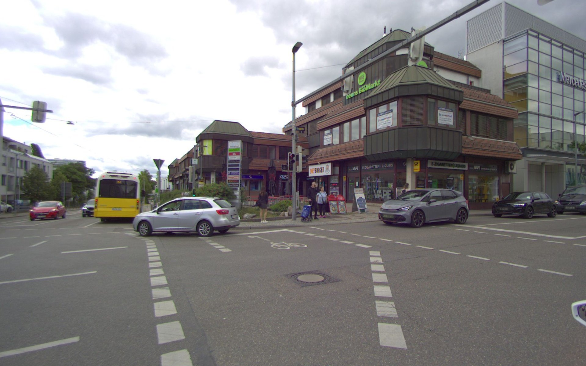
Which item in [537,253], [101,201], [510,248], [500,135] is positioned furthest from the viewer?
[500,135]

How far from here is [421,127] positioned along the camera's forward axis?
17967 mm

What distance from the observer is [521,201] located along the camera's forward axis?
15.8m

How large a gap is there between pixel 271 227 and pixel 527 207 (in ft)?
45.7

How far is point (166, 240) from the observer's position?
969cm

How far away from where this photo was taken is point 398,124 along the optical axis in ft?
60.3

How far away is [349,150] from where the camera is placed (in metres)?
22.7

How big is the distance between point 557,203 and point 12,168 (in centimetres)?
6987

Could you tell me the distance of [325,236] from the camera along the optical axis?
944 cm

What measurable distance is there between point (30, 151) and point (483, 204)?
83648 mm

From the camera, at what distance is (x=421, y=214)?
40.5ft

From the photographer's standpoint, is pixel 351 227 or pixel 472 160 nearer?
pixel 351 227

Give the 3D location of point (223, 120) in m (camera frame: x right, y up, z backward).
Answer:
(-8.67, 7.59, -36.41)

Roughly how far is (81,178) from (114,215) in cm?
7117

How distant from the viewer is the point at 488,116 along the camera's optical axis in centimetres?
2262

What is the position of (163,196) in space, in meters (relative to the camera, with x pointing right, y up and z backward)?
(-19.85, -1.59, -45.27)

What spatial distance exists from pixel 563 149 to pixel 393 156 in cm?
2697

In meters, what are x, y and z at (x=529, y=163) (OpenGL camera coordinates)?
(26.44, 2.37, -33.95)

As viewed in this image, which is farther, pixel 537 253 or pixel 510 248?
pixel 510 248

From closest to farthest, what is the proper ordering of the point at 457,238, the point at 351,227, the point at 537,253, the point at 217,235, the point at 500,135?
the point at 537,253, the point at 457,238, the point at 217,235, the point at 351,227, the point at 500,135

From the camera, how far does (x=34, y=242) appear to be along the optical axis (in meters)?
9.87

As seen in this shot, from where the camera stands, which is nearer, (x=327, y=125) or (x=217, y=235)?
(x=217, y=235)

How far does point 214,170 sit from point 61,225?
20.8 metres
